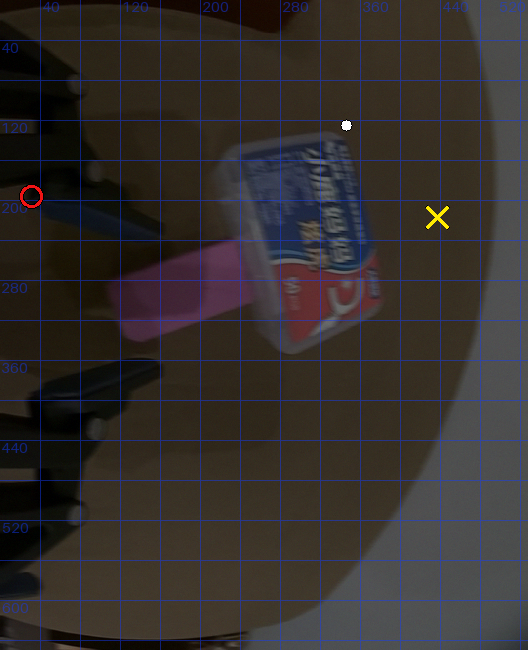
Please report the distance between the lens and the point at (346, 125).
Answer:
15.7 centimeters
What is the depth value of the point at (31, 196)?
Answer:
5.5 centimeters
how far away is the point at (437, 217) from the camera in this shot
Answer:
19.7 centimeters
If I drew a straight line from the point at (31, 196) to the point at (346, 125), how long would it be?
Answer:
17.7 centimeters
